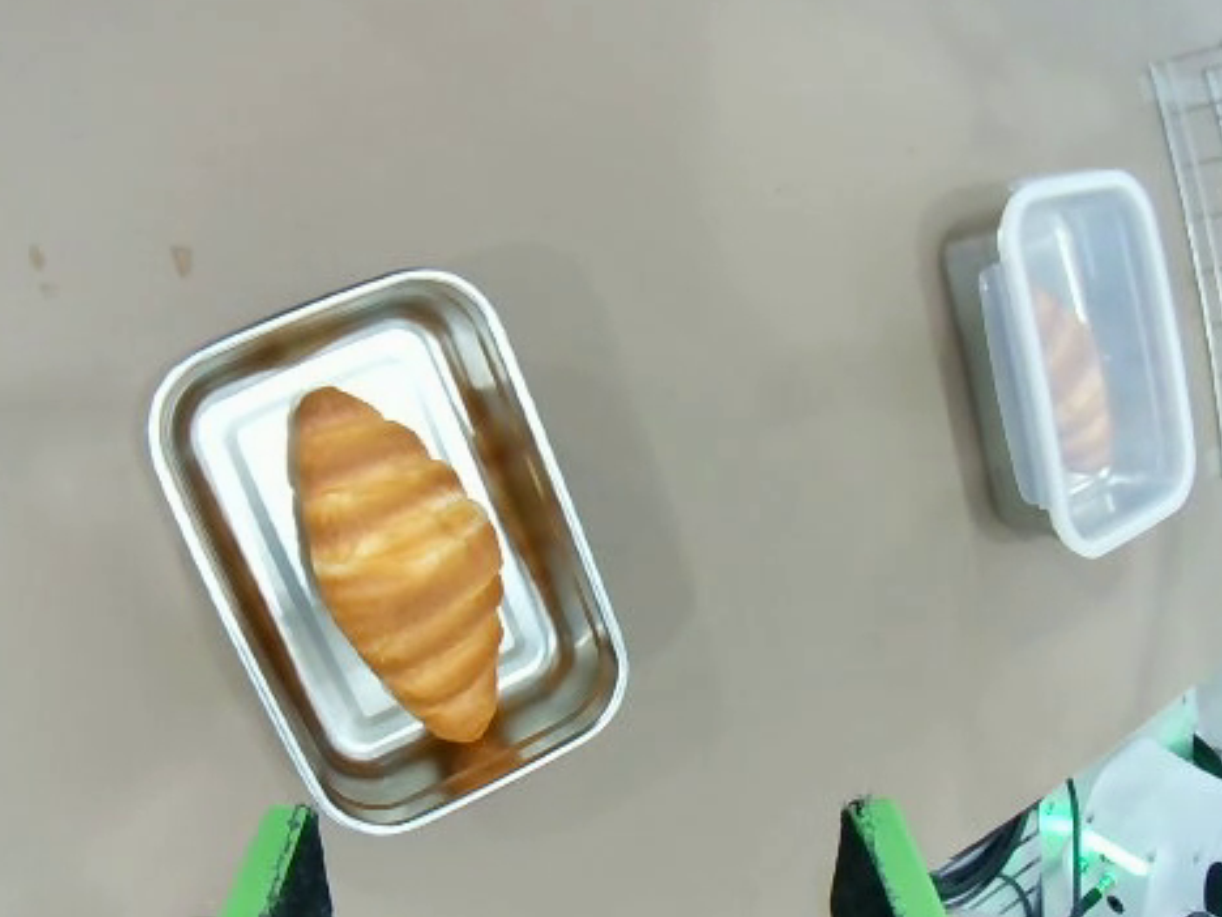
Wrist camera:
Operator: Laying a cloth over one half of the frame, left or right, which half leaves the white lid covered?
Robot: Right
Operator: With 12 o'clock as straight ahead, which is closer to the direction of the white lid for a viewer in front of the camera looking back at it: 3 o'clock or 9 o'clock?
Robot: 9 o'clock
